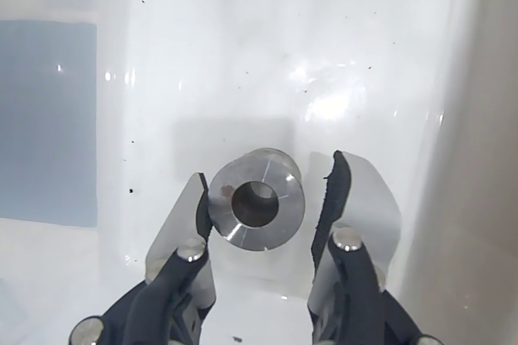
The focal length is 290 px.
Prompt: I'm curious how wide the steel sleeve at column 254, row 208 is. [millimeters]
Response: about 37 mm

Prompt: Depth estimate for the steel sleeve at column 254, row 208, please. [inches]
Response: about 4.6 in

